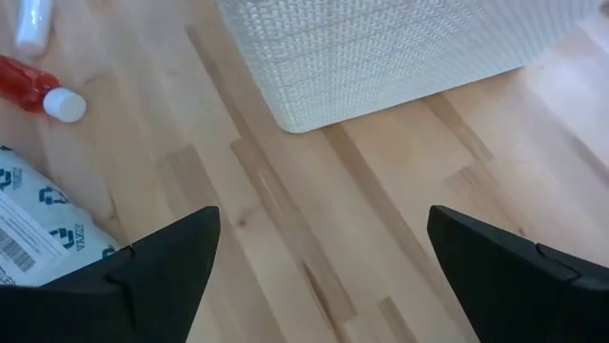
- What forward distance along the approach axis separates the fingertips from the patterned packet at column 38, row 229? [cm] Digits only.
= 10.9
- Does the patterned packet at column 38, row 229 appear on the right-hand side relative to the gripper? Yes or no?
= no
